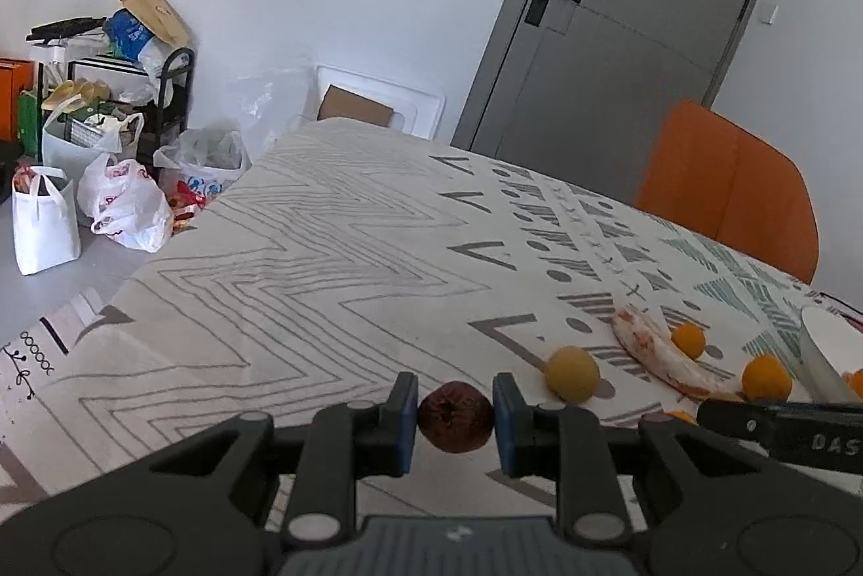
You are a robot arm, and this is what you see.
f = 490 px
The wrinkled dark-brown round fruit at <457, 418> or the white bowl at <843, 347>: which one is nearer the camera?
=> the wrinkled dark-brown round fruit
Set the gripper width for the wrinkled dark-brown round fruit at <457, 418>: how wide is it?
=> 2.1 centimetres
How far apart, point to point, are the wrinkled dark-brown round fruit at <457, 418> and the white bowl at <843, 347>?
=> 46.6 centimetres
